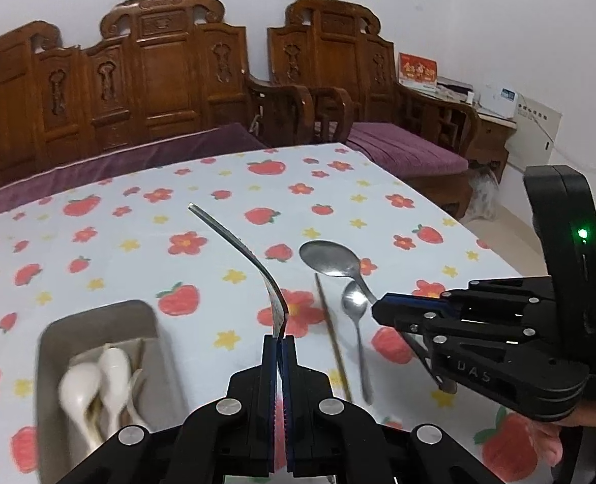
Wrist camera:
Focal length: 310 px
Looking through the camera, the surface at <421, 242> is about 0.460 metres away.
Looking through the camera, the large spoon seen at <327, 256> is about 0.238 metres away.
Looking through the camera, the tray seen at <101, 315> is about 0.244 metres away.
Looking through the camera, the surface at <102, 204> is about 0.495 metres away.
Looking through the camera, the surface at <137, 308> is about 0.255 metres away.
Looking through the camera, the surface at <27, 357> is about 0.232 metres away.
